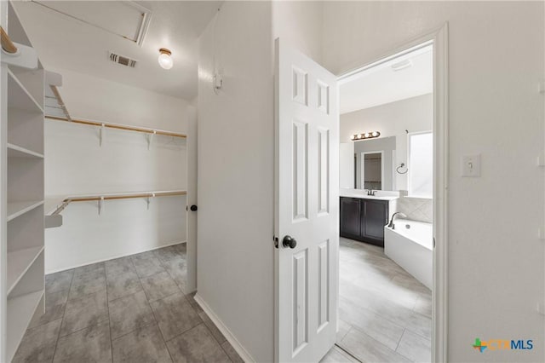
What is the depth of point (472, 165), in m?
0.98
